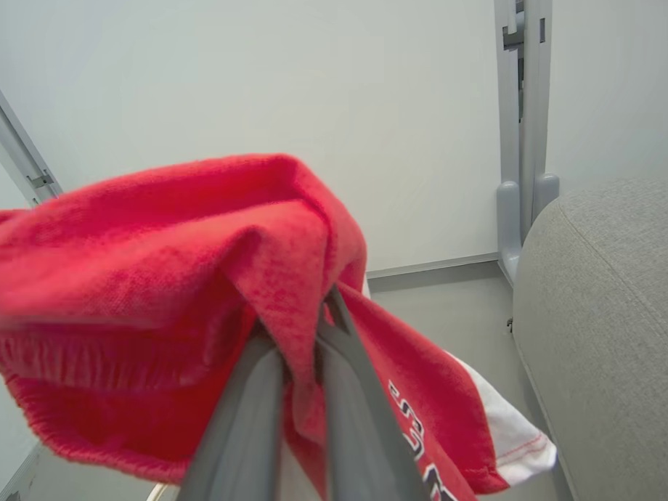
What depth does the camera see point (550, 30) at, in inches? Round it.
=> The depth is 22 inches.
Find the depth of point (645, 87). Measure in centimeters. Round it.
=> Depth: 60 centimeters.
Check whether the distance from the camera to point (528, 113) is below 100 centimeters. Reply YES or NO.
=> YES
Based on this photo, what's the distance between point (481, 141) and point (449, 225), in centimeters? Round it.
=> It's about 17 centimeters.
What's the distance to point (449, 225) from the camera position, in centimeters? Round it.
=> I'd say 75 centimeters.
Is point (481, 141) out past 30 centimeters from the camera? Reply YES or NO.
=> YES
